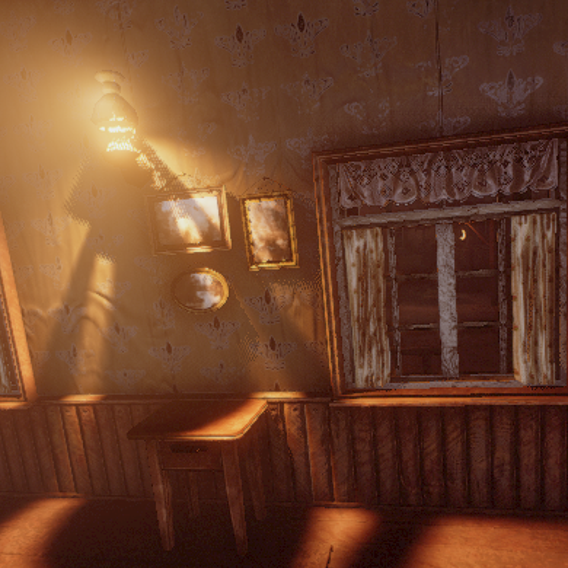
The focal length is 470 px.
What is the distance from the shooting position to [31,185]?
366 cm

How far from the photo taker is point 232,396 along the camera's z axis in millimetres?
3384

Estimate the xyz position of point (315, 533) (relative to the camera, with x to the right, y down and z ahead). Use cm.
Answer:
(22, 167, 299)

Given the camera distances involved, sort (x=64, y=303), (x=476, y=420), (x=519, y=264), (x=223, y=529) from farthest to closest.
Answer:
1. (x=64, y=303)
2. (x=223, y=529)
3. (x=476, y=420)
4. (x=519, y=264)

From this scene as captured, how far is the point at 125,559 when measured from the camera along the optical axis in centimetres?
300

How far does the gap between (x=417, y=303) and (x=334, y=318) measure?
1534 centimetres

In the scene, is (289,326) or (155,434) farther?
(289,326)

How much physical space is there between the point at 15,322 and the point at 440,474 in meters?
3.35

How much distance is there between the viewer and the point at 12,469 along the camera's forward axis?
402cm

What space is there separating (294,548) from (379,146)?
101 inches

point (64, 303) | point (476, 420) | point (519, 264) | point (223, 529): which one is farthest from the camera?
point (64, 303)

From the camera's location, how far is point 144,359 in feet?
11.7

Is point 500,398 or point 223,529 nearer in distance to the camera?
point 500,398

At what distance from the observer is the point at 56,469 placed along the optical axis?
3898mm

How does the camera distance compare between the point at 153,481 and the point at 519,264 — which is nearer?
the point at 519,264

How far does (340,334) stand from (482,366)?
724 centimetres

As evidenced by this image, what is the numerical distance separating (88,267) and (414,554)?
298 cm

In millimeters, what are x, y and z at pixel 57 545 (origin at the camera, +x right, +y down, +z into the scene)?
(-1546, 1814, 3260)

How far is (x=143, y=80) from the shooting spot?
3310mm

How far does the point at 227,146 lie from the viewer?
320 centimetres

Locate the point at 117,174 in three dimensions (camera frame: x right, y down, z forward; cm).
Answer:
(-114, -75, 345)

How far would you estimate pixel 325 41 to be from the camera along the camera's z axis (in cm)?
294

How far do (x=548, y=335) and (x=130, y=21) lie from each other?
11.0ft
